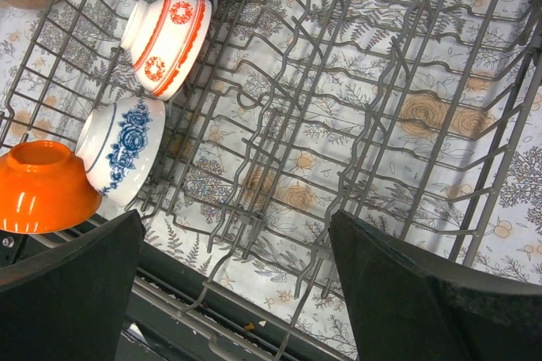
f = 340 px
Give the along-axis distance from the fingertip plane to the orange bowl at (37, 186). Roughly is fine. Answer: Close to 11 cm.
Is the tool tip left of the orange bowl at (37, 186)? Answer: Nope
